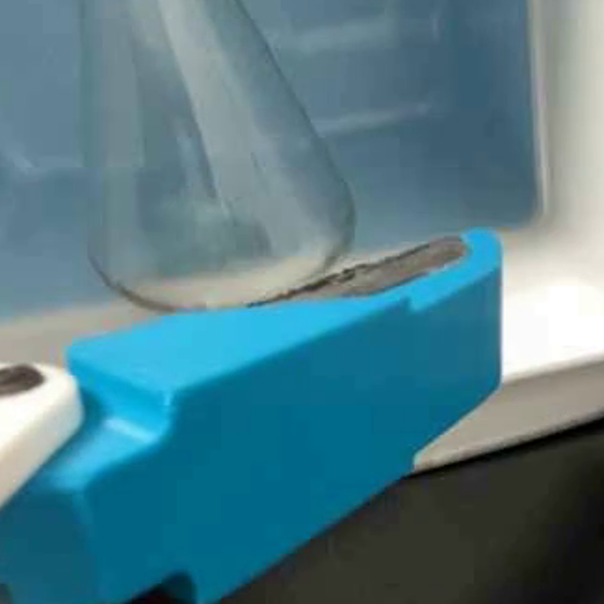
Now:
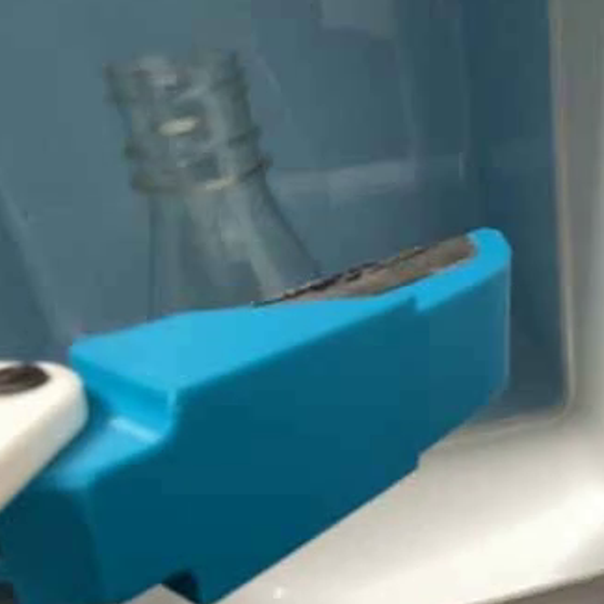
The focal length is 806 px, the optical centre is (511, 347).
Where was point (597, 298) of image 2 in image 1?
[569, 77]
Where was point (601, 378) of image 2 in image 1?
[574, 173]
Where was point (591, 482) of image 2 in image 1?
[564, 288]
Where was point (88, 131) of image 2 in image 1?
out of view
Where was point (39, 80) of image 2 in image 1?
out of view
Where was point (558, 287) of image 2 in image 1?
[530, 84]
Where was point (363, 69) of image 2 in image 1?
out of view
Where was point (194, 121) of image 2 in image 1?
out of view
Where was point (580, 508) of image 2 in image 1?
[551, 311]
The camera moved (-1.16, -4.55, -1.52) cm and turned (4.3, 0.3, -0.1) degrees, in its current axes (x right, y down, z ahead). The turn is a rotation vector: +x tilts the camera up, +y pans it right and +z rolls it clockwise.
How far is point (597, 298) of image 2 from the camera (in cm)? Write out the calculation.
In image 1: (569, 77)
Lens distortion: small
With the camera's turn undone = (569, 77) rotated by (-4.3, -0.3, 0.1) degrees = (564, 143)
Parallax in y = 143 - 298 = -155 px
Pixels from centre = 143 - 347 = -204 px
Depth = (focal length * move down - pixels from centre * move ahead) / parallax = (806 * (-4.55) - (-204) * (-1.52)) / (-155) = (-3667.3 - 310.08) / (-155) = -3977.38 / (-155) = 25.7 cm
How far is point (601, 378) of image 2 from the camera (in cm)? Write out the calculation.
In image 1: (574, 173)
Lens distortion: small
With the camera's turn undone = (574, 173) rotated by (-4.3, -0.3, 0.1) degrees = (569, 236)
Parallax in y = 236 - 378 = -142 px
Pixels from centre = 236 - 347 = -111 px
Depth = (focal length * move down - pixels from centre * move ahead) / parallax = (806 * (-4.55) - (-111) * (-1.52)) / (-142) = (-3667.3 - 168.72) / (-142) = -3836.02 / (-142) = 27.0 cm
